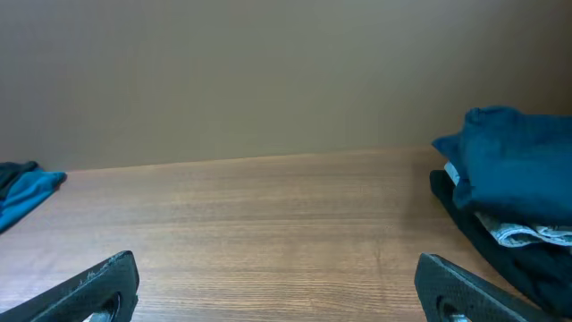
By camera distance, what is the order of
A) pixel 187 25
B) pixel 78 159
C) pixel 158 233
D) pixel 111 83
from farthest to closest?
pixel 78 159 → pixel 111 83 → pixel 187 25 → pixel 158 233

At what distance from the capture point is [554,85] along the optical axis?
52.4 centimetres

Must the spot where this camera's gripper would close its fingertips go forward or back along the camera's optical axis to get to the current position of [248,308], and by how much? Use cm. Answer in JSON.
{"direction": "forward", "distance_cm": 20.5}

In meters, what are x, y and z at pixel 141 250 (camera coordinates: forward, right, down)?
(0.407, -0.200, 0.128)

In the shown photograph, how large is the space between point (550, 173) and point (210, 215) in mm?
425

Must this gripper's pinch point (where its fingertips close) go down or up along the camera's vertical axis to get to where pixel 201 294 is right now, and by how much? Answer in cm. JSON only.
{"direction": "down", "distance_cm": 11.6}

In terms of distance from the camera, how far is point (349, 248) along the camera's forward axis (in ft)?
1.183

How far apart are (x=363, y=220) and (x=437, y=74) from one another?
325 mm

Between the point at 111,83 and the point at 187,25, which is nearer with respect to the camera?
the point at 187,25

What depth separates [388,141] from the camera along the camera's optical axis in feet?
1.986

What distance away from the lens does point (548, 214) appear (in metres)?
0.262

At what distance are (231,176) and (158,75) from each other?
0.823ft

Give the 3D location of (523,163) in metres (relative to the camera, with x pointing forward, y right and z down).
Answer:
(0.291, 0.244, 0.003)

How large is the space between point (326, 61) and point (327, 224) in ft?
0.999

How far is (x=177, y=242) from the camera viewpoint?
41.3 centimetres

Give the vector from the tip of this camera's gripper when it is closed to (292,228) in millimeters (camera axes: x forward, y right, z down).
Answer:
(314, 14, 61)

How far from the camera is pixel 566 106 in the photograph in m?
0.540

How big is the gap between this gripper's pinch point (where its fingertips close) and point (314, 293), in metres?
0.239

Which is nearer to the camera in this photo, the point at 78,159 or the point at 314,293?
the point at 314,293

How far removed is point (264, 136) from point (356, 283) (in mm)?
383

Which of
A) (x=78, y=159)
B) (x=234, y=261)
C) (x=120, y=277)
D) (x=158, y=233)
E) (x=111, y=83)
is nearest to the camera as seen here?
(x=120, y=277)

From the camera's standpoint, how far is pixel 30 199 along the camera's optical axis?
587 millimetres

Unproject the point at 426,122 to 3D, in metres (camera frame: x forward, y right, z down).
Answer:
(0.578, 0.288, -0.076)

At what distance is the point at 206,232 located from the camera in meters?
0.426

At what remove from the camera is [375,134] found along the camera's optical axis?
60.0 centimetres

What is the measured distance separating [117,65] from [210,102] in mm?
197

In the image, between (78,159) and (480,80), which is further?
(78,159)
